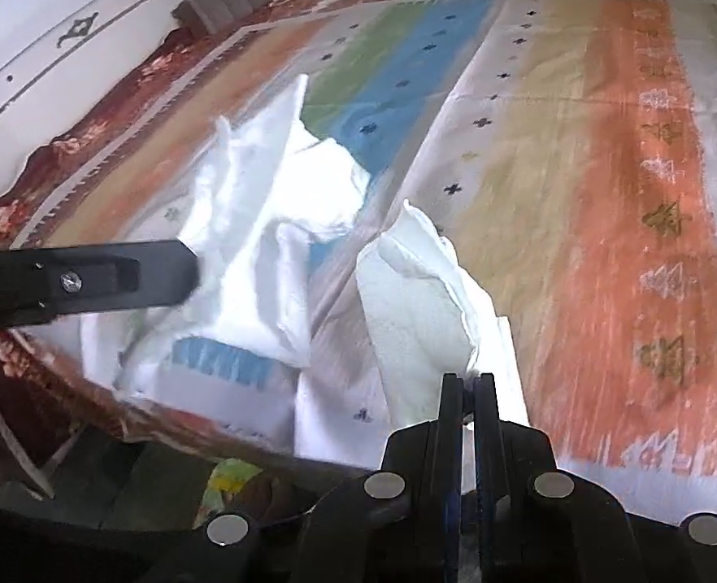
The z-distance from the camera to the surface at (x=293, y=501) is 61.6 centimeters.
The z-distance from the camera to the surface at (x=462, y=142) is 50.2 centimeters.
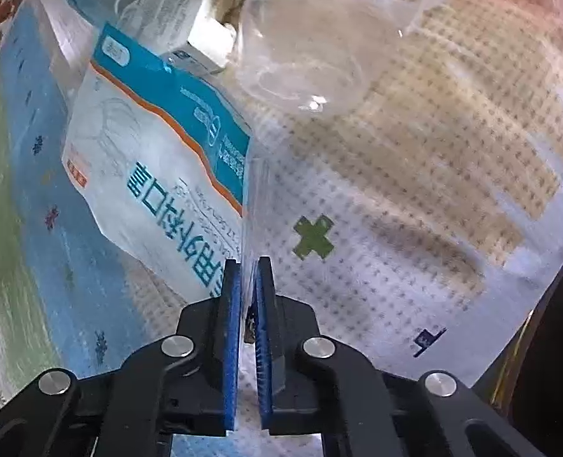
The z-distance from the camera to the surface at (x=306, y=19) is 13.9 centimeters.
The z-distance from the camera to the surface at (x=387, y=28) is 12.9 centimeters.
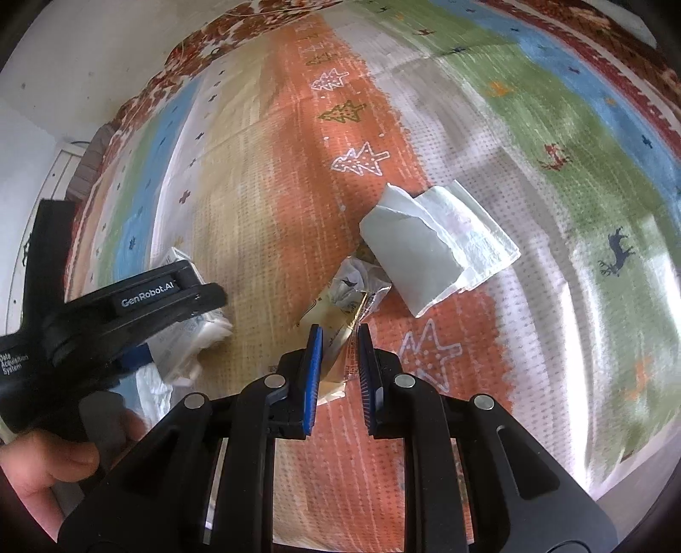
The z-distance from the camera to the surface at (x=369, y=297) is 12.8 centimeters.
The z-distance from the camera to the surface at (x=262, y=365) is 15.2 centimeters.
